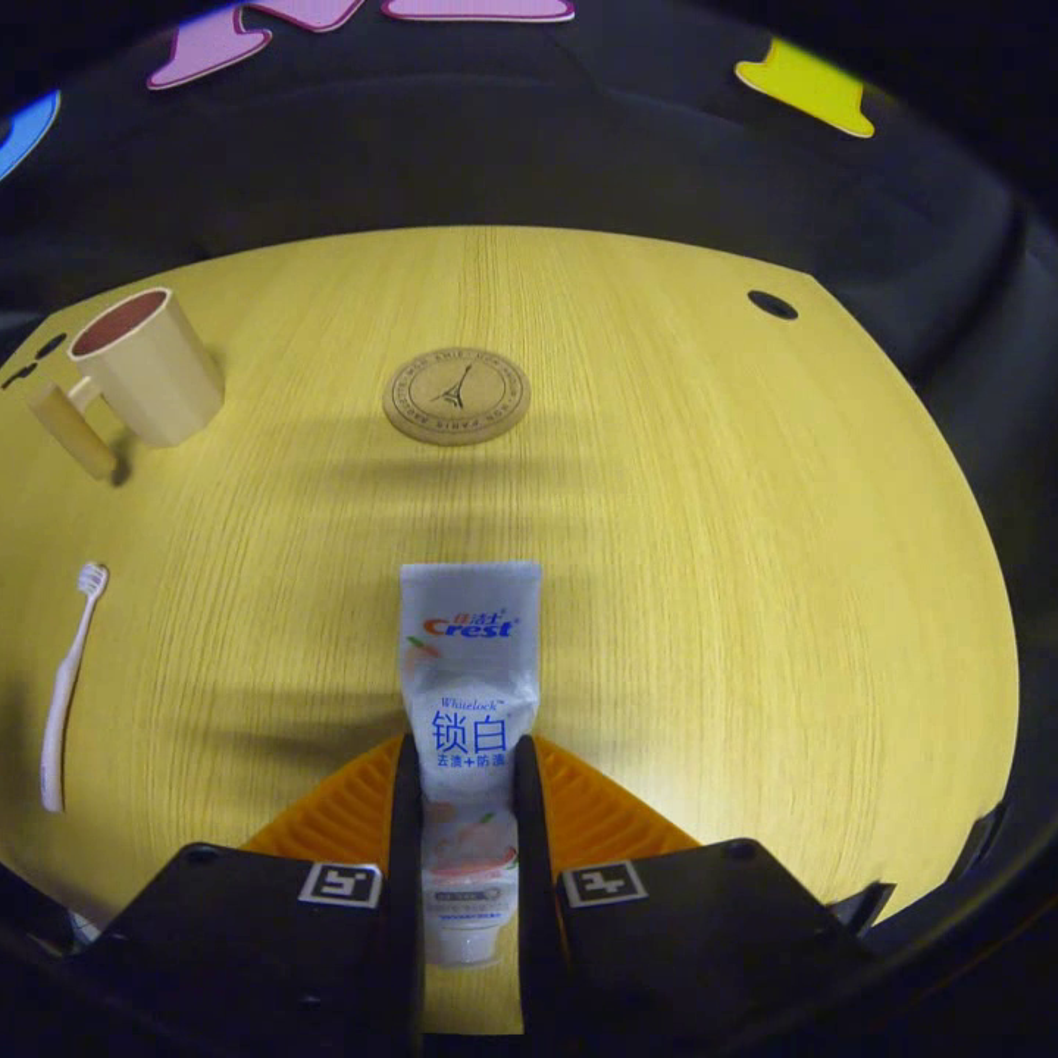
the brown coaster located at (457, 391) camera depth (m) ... 0.280
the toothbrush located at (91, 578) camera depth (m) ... 0.217
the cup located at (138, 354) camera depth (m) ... 0.204
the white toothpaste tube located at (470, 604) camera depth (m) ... 0.128
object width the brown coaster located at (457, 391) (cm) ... 8.9
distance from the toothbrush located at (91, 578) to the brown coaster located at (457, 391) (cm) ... 26.1
